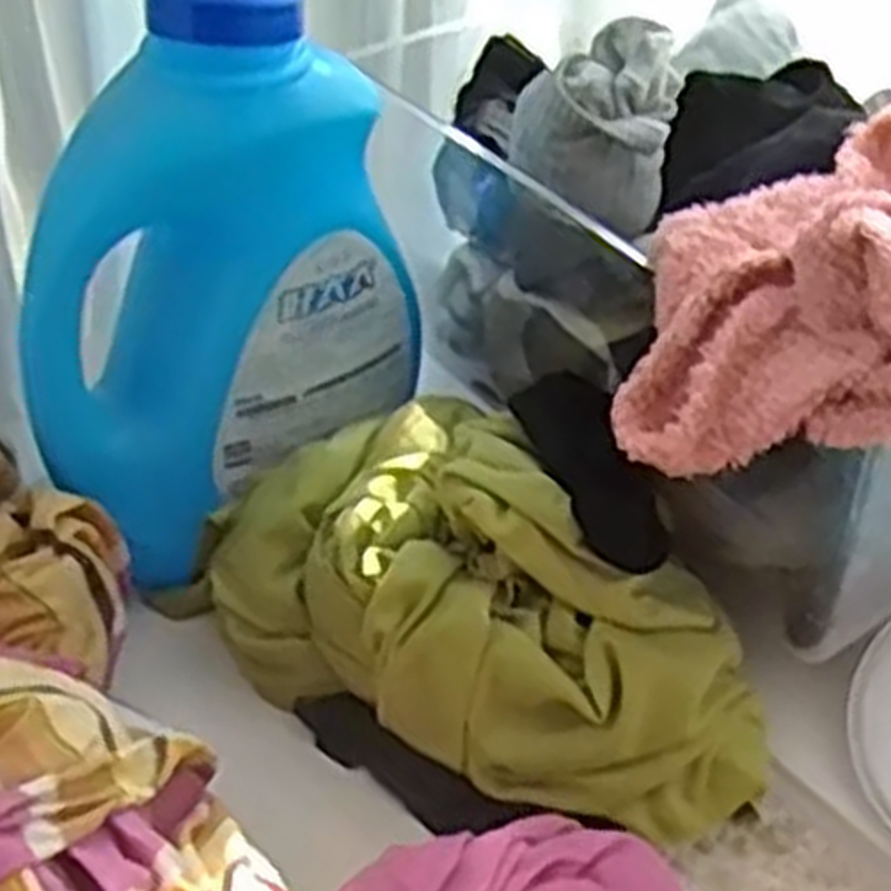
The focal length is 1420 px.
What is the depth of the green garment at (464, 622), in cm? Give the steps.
Edges: (281, 462), (713, 832)
Physical size ≈ 23.1 cm
Size in the image = sqrt((713 - 281)^2 + (832 - 462)^2) = 569 px
Distance = focal length * physical size / size in the image = 1420 * 23.1 / 569 = 57.6 cm
